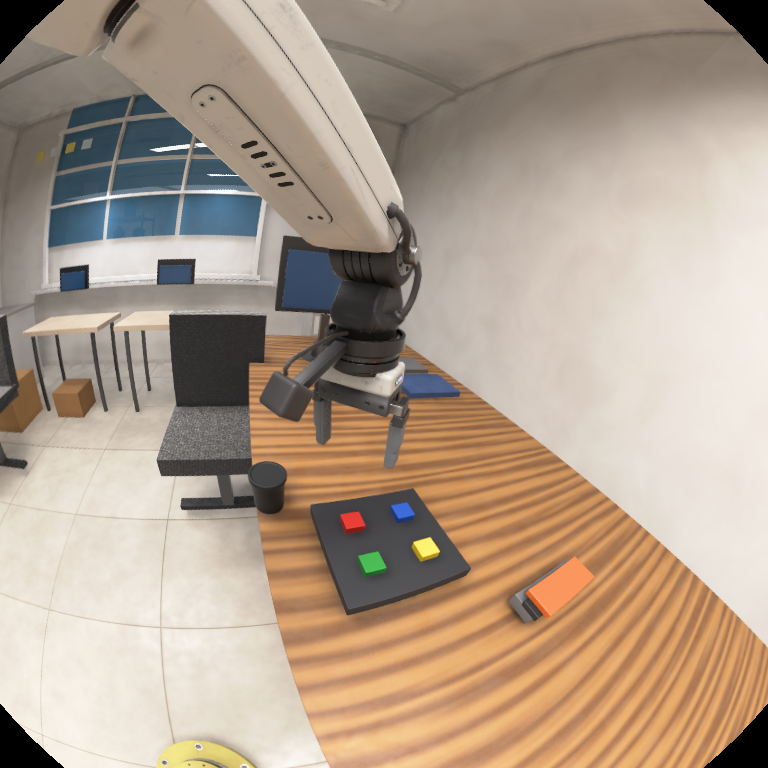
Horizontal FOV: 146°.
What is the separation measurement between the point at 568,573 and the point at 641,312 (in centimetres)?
107.4

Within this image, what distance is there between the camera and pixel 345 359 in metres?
0.240

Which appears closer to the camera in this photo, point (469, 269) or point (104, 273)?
point (469, 269)

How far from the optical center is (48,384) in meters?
1.692

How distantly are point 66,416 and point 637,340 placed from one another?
145.12 inches

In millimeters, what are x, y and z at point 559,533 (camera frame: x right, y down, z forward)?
(447, 381, 612)

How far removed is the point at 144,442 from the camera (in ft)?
5.173

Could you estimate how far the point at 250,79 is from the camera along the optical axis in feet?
0.197

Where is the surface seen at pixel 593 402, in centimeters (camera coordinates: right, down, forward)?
(95.0, 8.4, 113.6)

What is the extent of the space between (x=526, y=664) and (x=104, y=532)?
5.737 feet

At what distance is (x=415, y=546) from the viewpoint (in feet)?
1.613

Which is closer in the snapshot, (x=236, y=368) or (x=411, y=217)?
(x=236, y=368)

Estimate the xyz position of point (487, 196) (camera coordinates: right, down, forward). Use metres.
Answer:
(0.690, -1.249, 1.656)

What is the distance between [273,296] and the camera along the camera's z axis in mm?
2964

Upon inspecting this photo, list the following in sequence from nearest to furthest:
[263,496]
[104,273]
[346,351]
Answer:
1. [346,351]
2. [263,496]
3. [104,273]

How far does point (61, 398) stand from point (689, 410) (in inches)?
147.94

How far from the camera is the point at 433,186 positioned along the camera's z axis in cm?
219.6

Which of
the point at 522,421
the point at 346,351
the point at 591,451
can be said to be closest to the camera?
the point at 346,351

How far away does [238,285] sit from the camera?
2.757 m

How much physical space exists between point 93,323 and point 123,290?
104.5 cm

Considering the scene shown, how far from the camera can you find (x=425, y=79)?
156.2cm

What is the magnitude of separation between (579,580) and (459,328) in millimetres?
1793

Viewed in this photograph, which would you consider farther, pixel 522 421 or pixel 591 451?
pixel 522 421
